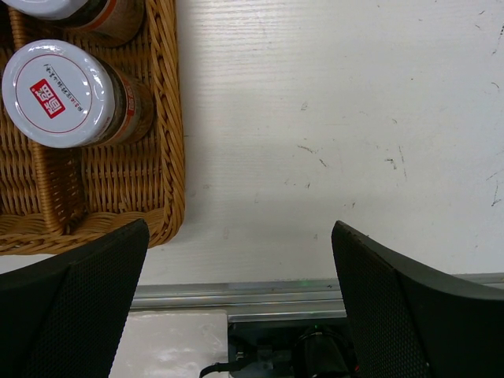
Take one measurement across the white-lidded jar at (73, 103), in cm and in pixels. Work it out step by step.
Real span ≈ 5.8 cm
Edges: (50, 146), (97, 60)
Span in the image = √((97 − 50)² + (146 − 60)²) = 98 px
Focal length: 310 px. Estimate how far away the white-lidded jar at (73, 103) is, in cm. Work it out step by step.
Distance from the camera = focal length × real span ÷ span in the image = 310 × 5.8 ÷ 98 = 18.3 cm
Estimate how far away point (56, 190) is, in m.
0.244
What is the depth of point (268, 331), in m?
0.344
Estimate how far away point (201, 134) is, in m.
0.286
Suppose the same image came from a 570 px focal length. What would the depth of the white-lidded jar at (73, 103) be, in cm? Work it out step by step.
Distance from the camera = focal length × real span ÷ span in the image = 570 × 5.8 ÷ 98 = 33.7 cm
